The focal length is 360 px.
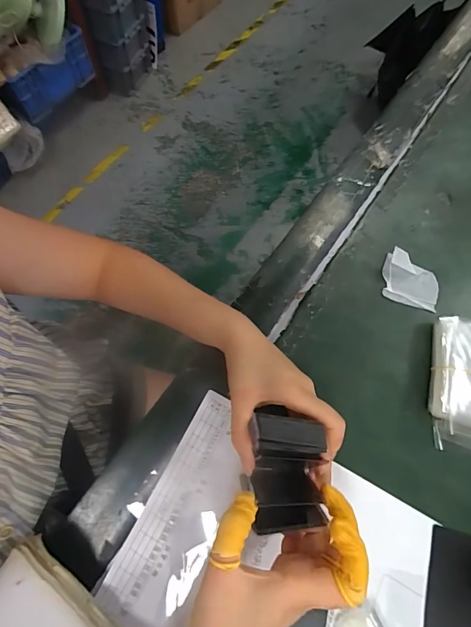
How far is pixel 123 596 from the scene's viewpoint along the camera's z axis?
326mm

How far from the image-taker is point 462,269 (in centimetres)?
43.5

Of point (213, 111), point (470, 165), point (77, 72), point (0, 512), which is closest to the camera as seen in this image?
point (0, 512)

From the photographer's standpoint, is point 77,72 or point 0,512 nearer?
point 0,512

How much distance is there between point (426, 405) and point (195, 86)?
162.4 centimetres

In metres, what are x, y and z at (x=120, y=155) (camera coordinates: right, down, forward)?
(-0.442, -0.606, 1.304)

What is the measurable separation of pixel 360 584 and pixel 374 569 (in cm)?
12.2

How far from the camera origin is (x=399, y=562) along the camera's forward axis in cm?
35.2

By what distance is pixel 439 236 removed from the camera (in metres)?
0.448

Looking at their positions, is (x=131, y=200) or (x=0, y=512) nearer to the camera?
(x=0, y=512)

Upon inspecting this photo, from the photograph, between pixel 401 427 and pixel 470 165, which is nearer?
pixel 401 427

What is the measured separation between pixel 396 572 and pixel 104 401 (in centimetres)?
37.0

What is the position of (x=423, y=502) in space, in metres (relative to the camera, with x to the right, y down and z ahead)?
(0.175, 0.175, 0.366)

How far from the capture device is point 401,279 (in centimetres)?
42.5

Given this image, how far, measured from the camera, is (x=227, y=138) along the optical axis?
1415 millimetres

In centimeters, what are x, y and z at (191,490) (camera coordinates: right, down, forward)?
(-4.3, 16.4, 35.0)

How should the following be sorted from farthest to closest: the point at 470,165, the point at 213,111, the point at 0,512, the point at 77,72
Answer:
the point at 213,111 > the point at 77,72 > the point at 470,165 > the point at 0,512

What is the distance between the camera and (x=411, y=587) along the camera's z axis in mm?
349

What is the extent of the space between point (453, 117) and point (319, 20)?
1832mm

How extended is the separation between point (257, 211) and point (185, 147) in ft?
1.317

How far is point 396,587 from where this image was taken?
34.7 cm

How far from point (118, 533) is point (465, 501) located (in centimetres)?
32.4

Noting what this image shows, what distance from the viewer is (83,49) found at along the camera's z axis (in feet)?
3.660
